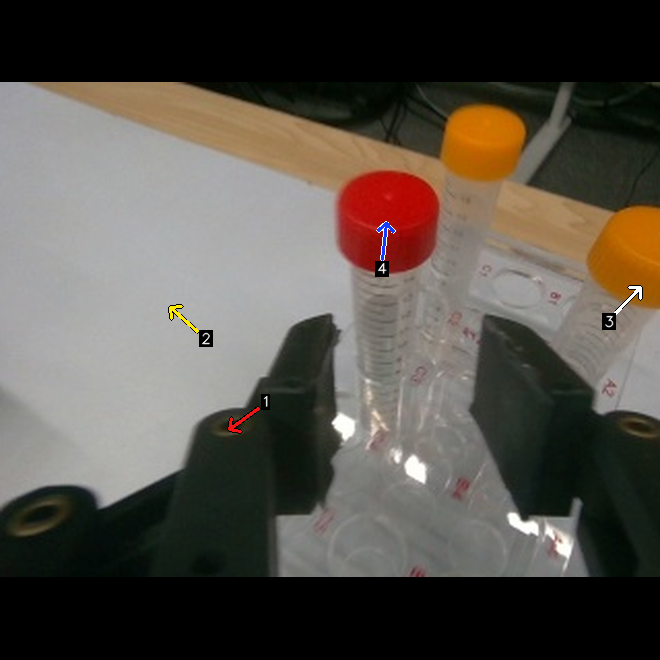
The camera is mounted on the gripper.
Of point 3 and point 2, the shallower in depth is point 3.
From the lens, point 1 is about 6.9 cm away.
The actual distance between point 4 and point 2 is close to 19.0 cm.
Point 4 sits 8.5 cm from the camera.
